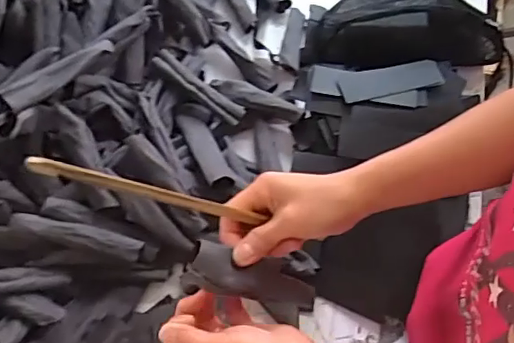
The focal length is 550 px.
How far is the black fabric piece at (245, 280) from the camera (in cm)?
49.9
